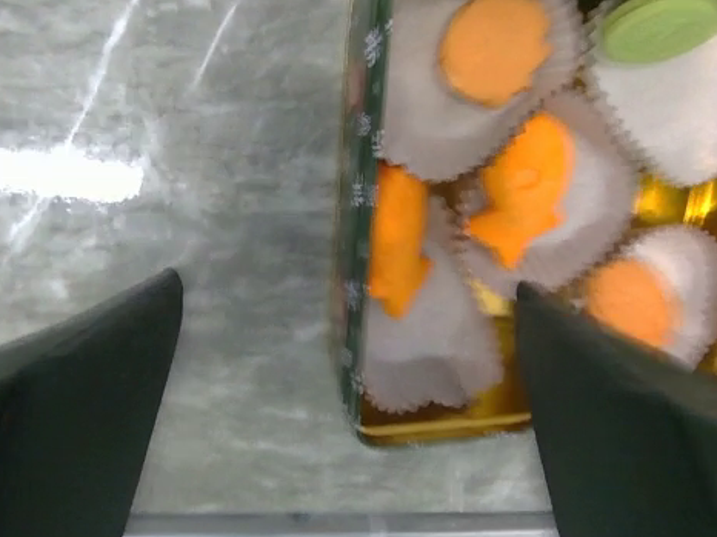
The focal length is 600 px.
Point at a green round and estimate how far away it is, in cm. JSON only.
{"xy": [666, 19], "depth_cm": 21.2}
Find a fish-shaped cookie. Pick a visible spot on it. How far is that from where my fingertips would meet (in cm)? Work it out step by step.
Where the fingertips would meet: pixel (346, 291), depth ≈ 14.9 cm
Fish-shaped cookie: pixel (526, 191), depth ≈ 23.4 cm
Forward = object depth − fingertip depth = 23.4 − 14.9 = 8.5 cm
Right of the fingertips ≈ 6.7 cm
Down from the fingertips ≈ -2.8 cm
Total distance = √(forward² + right² + down²) = √(8.5² + 6.7² + (-2.8)²) = 11.2 cm
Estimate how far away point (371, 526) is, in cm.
29.4
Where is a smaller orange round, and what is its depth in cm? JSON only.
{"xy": [634, 300], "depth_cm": 25.6}
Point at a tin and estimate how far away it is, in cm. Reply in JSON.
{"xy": [354, 233], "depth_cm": 19.6}
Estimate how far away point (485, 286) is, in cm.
24.7
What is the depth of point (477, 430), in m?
0.230
